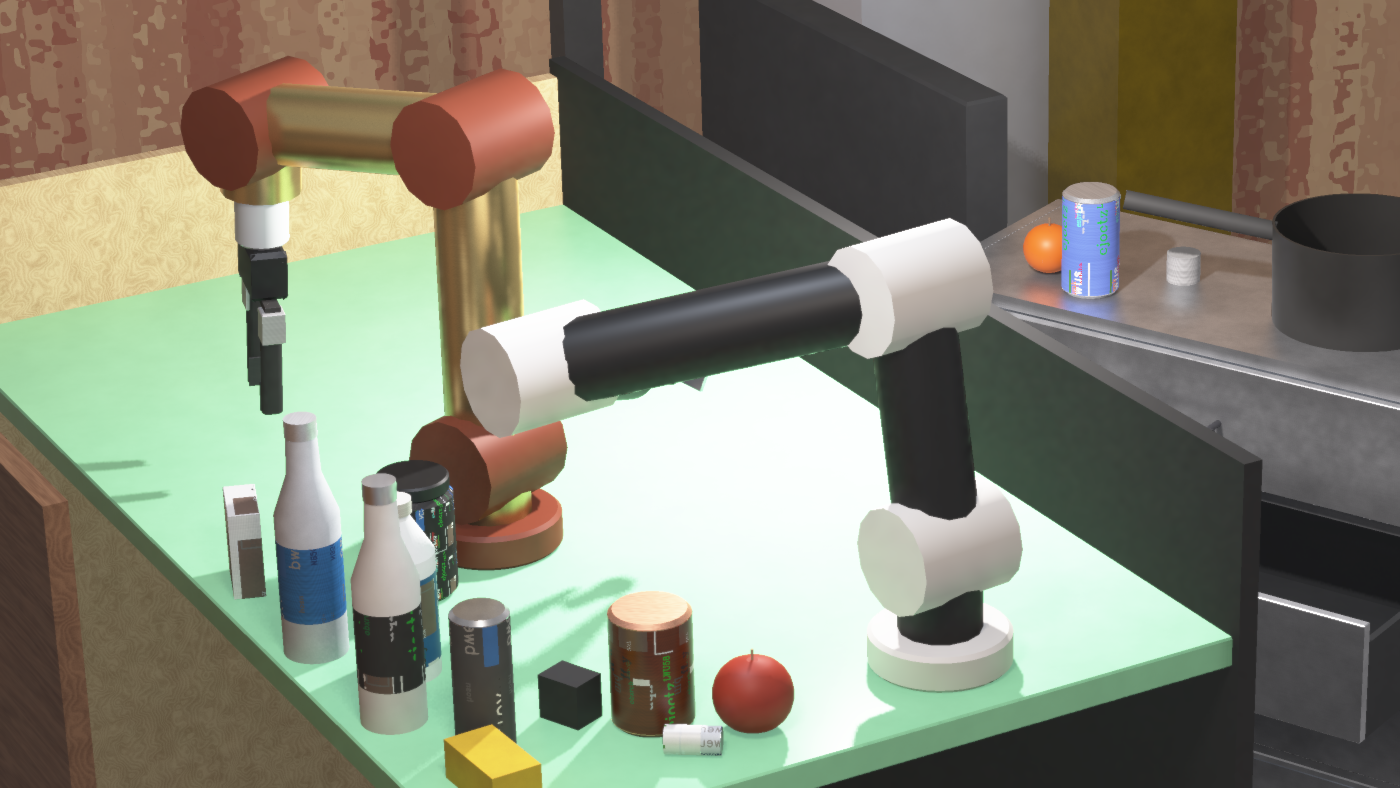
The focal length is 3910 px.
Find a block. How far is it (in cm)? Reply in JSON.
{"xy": [570, 695], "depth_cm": 341.4}
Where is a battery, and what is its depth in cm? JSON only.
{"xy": [692, 740], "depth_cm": 336.1}
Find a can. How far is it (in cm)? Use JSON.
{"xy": [482, 666], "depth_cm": 333.8}
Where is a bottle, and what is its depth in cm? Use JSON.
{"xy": [387, 618], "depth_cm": 338.1}
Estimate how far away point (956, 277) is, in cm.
338.8
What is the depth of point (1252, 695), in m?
3.576
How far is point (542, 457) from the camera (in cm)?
373.3
